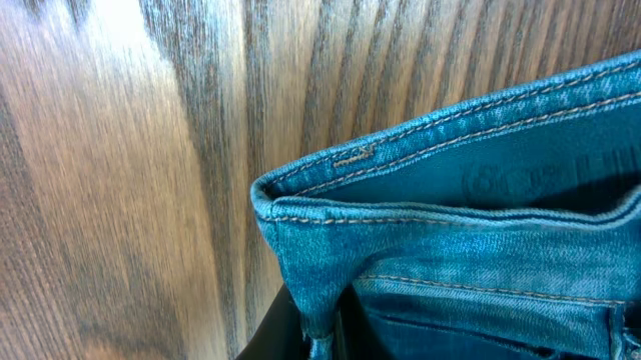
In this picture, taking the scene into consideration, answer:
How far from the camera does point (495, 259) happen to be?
0.10m

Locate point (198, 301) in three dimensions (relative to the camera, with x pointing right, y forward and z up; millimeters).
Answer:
(-44, 116, -43)

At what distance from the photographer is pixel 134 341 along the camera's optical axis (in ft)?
0.41

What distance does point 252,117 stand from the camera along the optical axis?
0.09 metres

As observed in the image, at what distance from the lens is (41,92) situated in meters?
0.10

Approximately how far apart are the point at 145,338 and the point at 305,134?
0.10 metres

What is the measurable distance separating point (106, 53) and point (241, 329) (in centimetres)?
9.9

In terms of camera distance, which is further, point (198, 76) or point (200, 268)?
point (200, 268)

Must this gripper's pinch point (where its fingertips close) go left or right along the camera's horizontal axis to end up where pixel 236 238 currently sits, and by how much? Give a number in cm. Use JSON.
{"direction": "left", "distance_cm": 2.7}

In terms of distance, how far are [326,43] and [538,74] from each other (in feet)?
0.18

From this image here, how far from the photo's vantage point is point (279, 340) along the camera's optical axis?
0.199ft

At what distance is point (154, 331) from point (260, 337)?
84mm

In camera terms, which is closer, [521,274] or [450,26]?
[450,26]

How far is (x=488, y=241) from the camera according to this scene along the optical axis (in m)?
0.10

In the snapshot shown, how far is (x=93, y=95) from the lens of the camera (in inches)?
3.68

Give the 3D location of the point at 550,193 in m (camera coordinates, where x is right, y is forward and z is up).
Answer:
(0.067, 0.094, -0.004)

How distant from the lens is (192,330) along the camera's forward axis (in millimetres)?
120

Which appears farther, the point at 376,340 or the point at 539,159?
the point at 539,159

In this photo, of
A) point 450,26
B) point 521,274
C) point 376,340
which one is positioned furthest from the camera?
point 521,274

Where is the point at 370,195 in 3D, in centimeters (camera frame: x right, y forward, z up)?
(1.4, 9.7, -0.4)

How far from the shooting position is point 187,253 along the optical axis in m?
0.11

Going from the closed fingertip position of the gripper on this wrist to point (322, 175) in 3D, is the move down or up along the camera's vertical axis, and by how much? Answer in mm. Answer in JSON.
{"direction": "up", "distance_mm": 35}

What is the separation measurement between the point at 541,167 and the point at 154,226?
0.12 m

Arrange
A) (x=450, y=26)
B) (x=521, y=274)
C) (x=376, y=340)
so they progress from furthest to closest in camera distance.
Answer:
(x=521, y=274) > (x=450, y=26) > (x=376, y=340)

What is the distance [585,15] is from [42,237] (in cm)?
17.5

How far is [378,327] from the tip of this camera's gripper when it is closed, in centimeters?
3.1

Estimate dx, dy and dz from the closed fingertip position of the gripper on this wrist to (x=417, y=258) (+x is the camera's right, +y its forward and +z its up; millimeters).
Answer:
(31, 5, 10)
